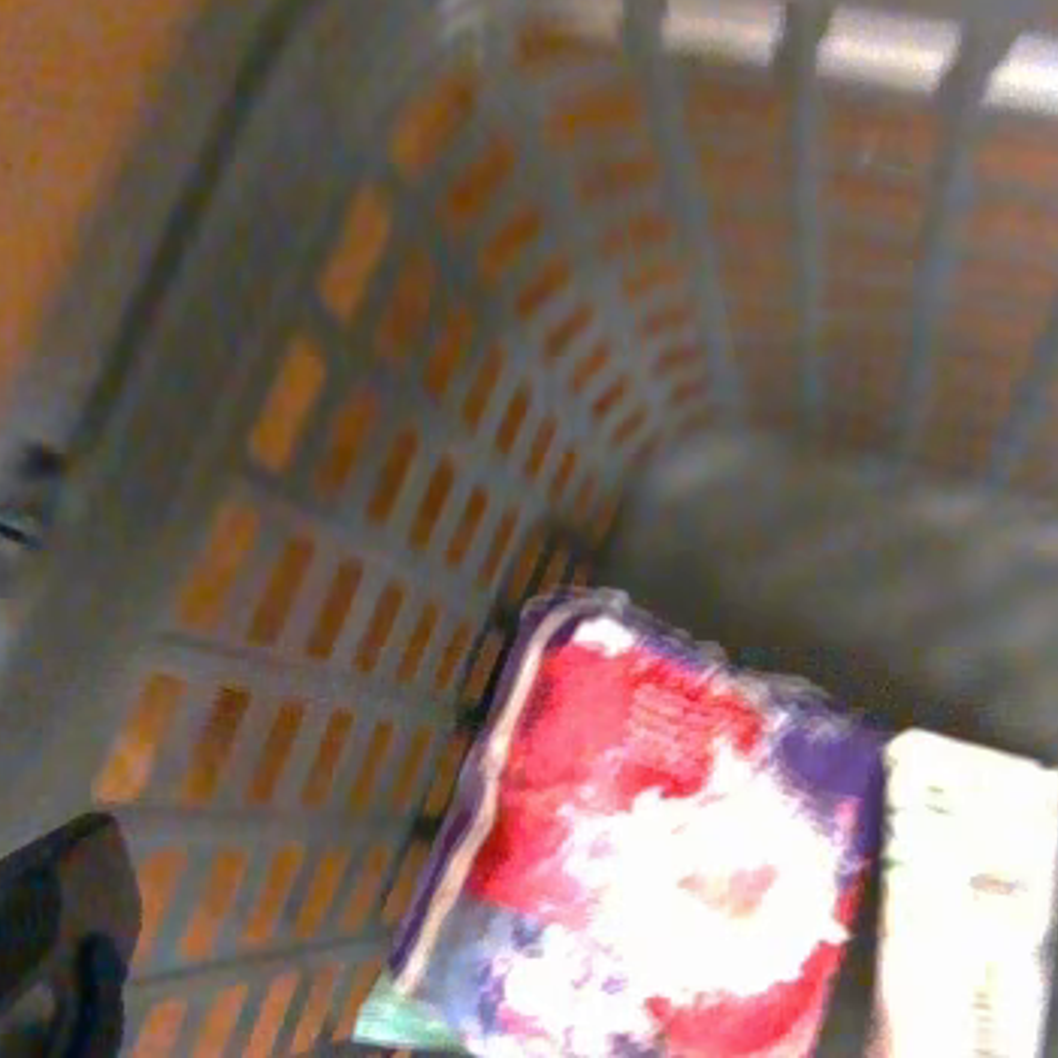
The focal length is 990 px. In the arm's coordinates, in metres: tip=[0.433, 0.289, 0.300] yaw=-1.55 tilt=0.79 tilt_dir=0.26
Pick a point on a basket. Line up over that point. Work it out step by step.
Basket: pixel (799, 300)
Where the gripper would land: (782, 841)
Error right in the picture ~ 0.014 m
Error up in the picture ~ 0.154 m
Picture right, in the arm's axes = (cos(yaw), sin(yaw)) = (cos(-1.55), sin(-1.55)) = (0.021, -1.000)
Picture up, in the arm's axes = (-sin(yaw), cos(yaw)) = (1.000, 0.021)
Move = error right * picture right + error up * picture up = 0.014 * (0.021, -1.000) + 0.154 * (1.000, 0.021) = (0.154, -0.011) m
Goal = tip + move = (0.433, 0.289) + (0.154, -0.011) = (0.587, 0.278) m
Distance to move = sqrt(0.154**2 + (-0.011)**2) = 0.154 m
Lined up before moving (within 0.02 m)? 0.154 >= 0.02, so no
